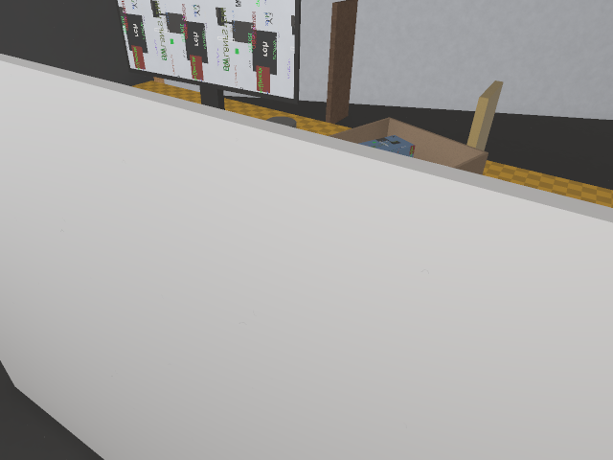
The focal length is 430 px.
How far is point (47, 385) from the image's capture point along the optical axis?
1.177 metres

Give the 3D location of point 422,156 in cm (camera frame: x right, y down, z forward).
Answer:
(26.8, -16.9, 97.9)

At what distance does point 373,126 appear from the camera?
3.231ft

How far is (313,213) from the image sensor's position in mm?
366

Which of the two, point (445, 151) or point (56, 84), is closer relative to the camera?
point (56, 84)

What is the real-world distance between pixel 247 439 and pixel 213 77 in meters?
0.801

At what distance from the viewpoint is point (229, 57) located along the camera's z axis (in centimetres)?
98.3

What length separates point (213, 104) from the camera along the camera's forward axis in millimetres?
1086

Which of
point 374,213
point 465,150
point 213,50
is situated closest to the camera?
point 374,213

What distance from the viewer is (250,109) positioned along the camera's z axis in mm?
1263

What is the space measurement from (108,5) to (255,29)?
64.0cm

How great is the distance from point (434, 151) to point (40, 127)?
74.8 cm

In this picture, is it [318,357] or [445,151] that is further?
[445,151]

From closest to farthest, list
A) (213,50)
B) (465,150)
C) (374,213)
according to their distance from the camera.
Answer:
(374,213), (465,150), (213,50)

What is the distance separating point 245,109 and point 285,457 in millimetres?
955

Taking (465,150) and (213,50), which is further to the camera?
(213,50)

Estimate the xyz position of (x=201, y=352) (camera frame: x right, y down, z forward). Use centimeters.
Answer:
(-14.7, 17.1, 59.7)

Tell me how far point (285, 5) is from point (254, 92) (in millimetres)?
207

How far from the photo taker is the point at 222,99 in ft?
3.565

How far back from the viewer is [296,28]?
2.878 ft

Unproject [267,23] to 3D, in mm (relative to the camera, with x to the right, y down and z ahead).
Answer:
(-82, -437, 900)

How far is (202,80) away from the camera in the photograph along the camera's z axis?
105.0 cm

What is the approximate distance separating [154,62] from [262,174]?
0.885 metres
